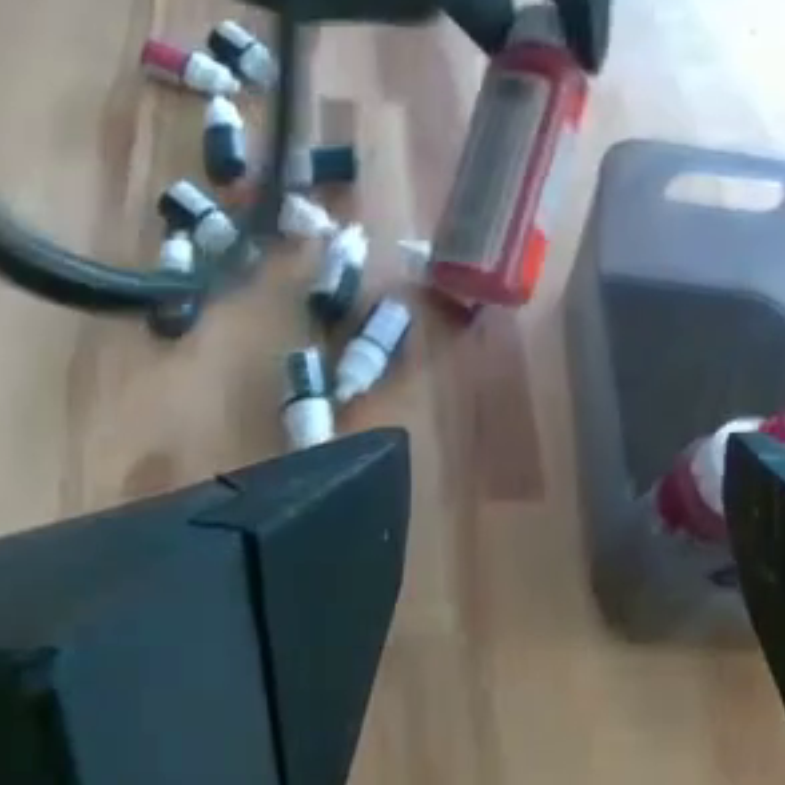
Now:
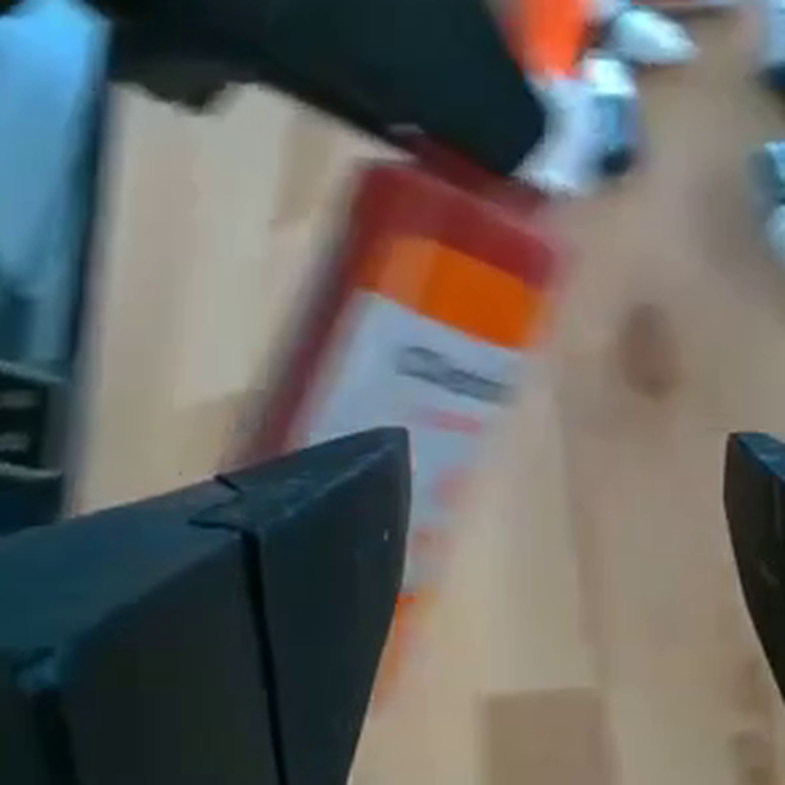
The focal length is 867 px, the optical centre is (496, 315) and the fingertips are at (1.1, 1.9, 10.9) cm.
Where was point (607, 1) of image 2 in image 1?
[201, 199]
